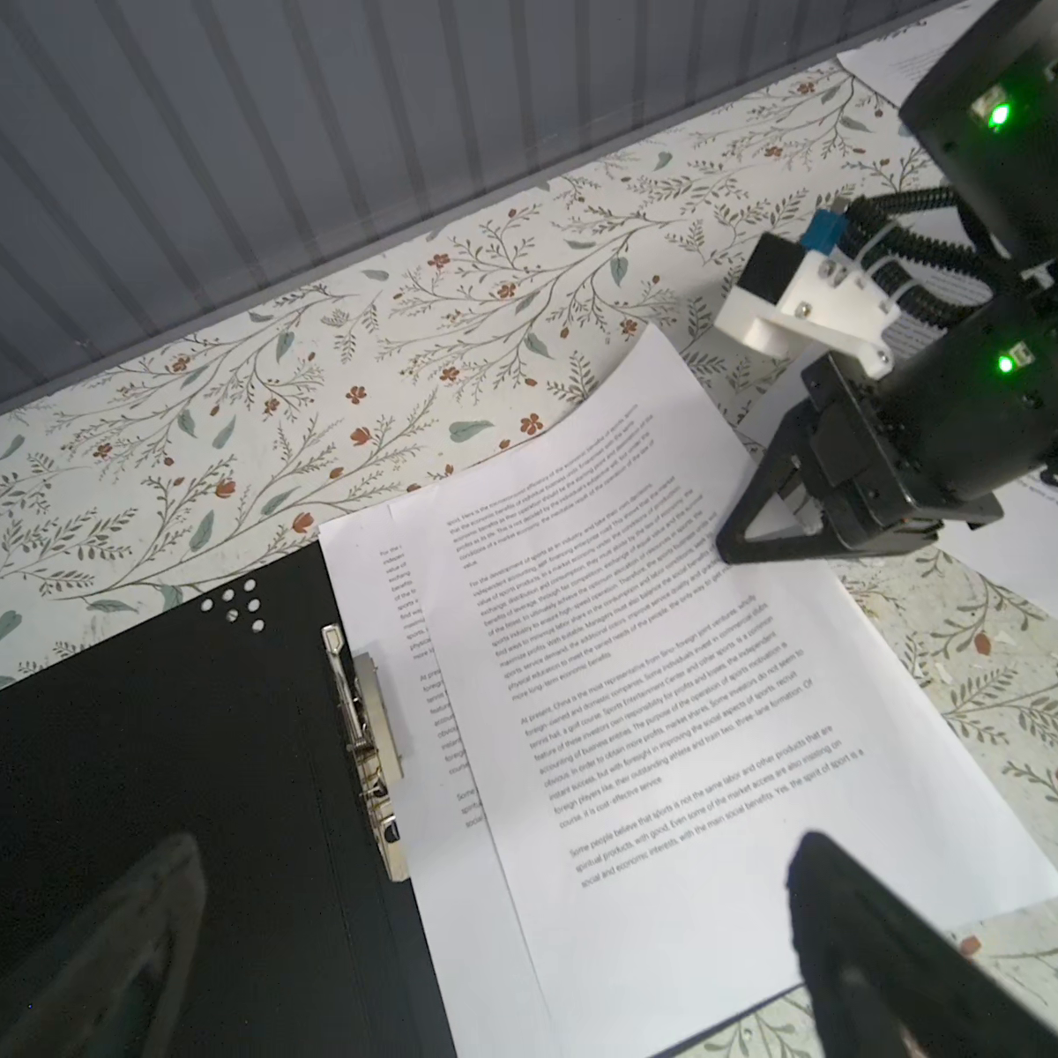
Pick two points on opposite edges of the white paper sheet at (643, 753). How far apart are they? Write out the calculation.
True size: about 22.5 cm
Edges: (497, 852), (859, 609)
Apparent size = sqrt((859 - 497)^2 + (852 - 609)^2) = 436 px
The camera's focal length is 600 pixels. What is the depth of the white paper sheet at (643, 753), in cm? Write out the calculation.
Distance = focal length * true size / apparent size = 600 * 22.5 / 436 = 31.0 cm
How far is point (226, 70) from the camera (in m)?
0.441
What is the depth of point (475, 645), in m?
0.344
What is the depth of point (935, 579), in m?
0.322
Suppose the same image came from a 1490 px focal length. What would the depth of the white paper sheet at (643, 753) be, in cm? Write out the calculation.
Distance = focal length * true size / apparent size = 1490 * 22.5 / 436 = 76.9 cm
